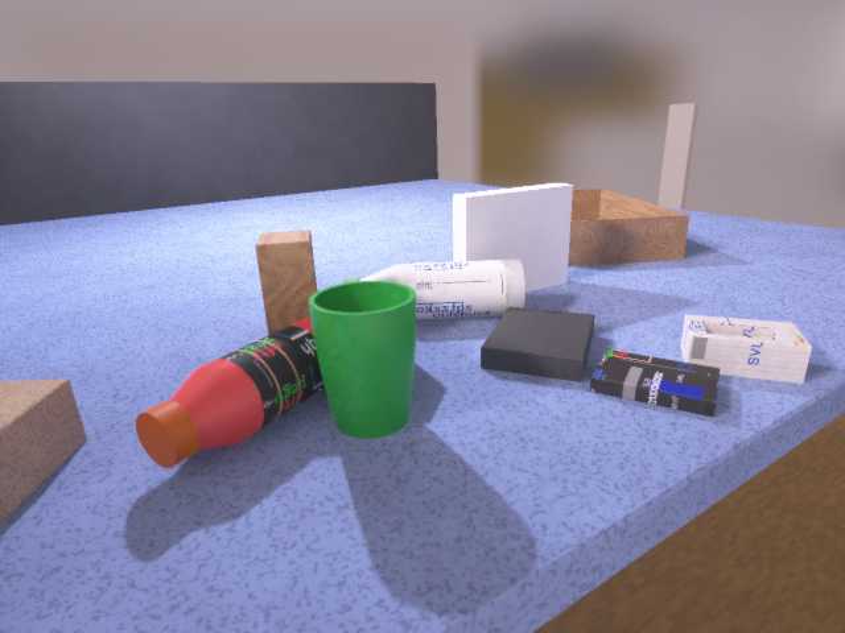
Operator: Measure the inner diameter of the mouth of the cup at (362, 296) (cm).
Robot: Approx. 5.1 cm
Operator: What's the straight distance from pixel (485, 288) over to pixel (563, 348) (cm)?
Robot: Approx. 10.1 cm
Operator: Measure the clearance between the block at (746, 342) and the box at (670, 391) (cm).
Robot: Approx. 1.0 cm
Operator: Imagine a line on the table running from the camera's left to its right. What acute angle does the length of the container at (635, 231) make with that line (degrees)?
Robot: Approx. 86 degrees
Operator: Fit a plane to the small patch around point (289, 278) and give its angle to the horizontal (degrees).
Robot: Approx. 90 degrees
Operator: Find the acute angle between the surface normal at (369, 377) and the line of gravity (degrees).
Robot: Approx. 85 degrees
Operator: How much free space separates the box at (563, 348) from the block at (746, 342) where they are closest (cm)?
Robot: Approx. 6.2 cm
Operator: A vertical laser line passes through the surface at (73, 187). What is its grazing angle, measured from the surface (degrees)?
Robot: Approx. 0 degrees
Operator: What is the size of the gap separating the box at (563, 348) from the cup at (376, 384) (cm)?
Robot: Approx. 6.7 cm
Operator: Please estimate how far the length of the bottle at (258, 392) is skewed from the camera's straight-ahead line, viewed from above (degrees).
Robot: Approx. 31 degrees
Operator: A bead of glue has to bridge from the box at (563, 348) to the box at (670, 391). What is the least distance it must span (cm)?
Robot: Approx. 0.7 cm
